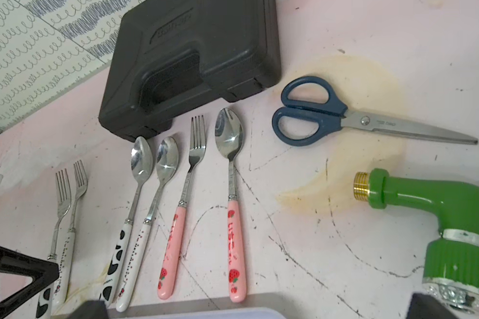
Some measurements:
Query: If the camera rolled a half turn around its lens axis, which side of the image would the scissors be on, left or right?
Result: Left.
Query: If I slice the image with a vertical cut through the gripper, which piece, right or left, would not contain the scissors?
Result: Left.
